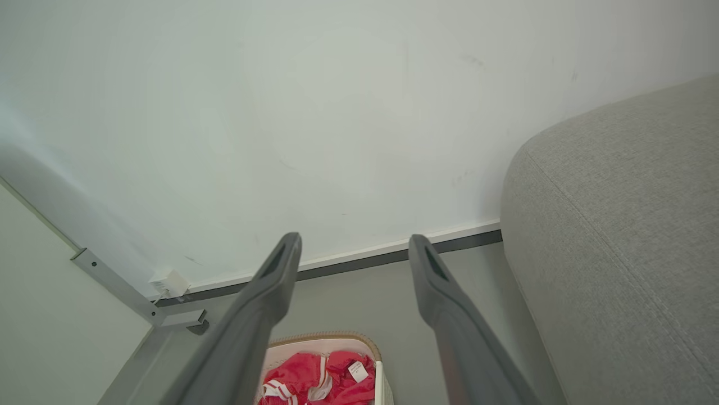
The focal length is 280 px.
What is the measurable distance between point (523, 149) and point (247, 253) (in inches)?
29.50

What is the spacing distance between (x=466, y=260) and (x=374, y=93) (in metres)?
0.45

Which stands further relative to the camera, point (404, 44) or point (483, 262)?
point (483, 262)

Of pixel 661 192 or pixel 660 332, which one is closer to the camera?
pixel 660 332

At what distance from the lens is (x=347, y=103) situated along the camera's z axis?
534 mm

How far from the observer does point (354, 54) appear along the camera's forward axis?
0.48m

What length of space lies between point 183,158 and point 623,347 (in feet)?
2.65

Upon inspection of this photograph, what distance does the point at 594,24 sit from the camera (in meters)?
0.41

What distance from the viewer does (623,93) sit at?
462 mm

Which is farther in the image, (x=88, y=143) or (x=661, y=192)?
(x=88, y=143)

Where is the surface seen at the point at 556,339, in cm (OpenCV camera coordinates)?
(23.1, 13.4, 31.2)

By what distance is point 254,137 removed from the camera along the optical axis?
1.960 feet

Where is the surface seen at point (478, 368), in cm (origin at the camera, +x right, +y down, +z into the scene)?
(2.6, 3.2, 5.9)

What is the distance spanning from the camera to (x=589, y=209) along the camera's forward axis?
266 millimetres

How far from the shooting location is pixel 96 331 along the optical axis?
69.5 centimetres

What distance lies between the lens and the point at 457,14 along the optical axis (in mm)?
428

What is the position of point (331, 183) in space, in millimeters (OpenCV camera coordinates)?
(-64, -95, 648)

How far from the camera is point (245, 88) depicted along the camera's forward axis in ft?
1.76

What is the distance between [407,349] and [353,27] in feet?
2.01

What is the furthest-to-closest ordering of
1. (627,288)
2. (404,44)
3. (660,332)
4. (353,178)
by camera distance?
(353,178), (404,44), (627,288), (660,332)

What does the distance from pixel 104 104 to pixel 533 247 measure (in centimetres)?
87.4

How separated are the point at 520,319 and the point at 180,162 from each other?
32.71 inches

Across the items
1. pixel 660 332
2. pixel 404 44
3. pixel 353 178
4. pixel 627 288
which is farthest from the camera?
pixel 353 178
